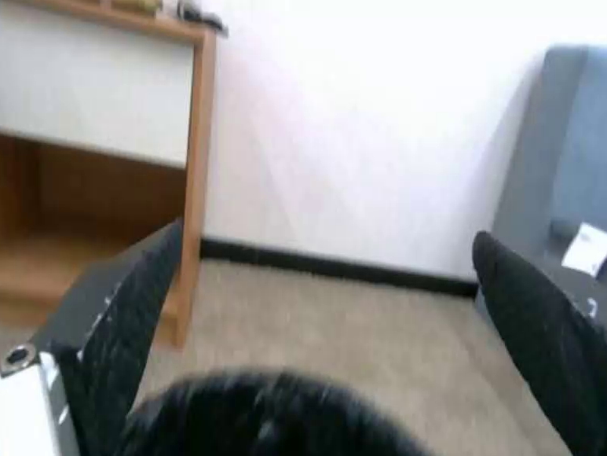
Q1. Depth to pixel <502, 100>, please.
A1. 102.1 cm.

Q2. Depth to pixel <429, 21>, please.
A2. 94.0 cm.

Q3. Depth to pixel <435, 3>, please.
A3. 93.0 cm.

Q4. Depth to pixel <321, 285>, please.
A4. 102.4 cm.

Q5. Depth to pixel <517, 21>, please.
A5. 96.5 cm.

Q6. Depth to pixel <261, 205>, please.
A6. 101.1 cm.

